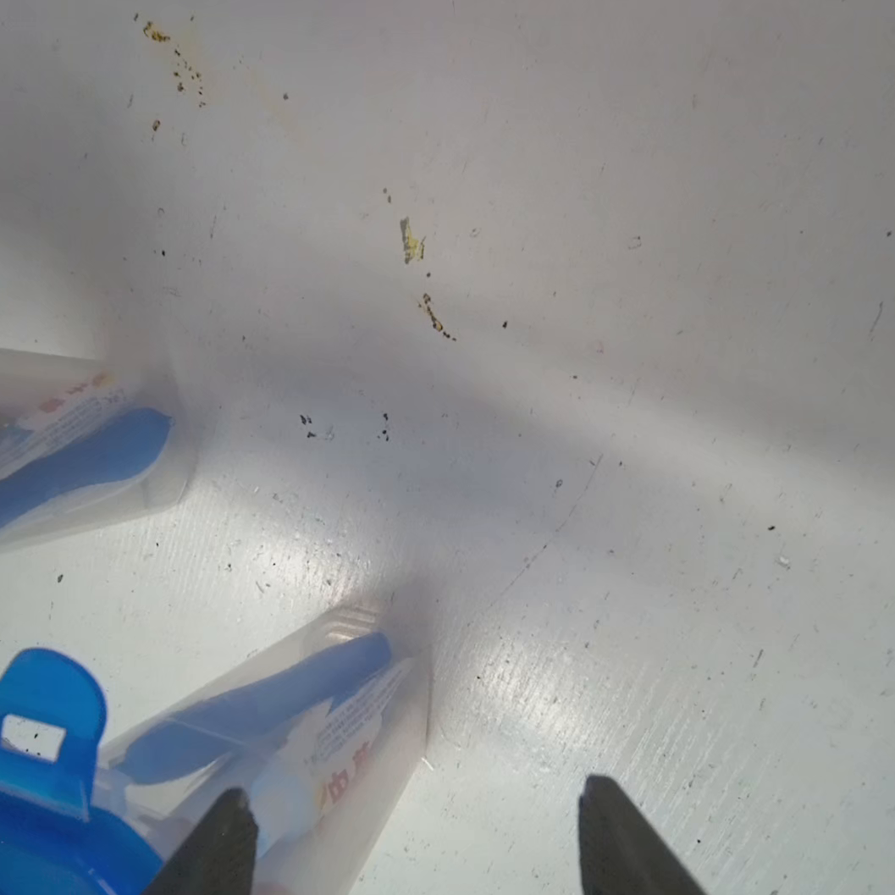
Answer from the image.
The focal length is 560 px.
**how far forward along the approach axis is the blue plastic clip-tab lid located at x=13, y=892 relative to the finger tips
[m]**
0.008 m

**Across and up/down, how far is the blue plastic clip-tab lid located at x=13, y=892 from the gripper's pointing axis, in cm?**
7.9 cm left and 3.4 cm down

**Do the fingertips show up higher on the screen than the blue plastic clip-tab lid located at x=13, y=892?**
yes

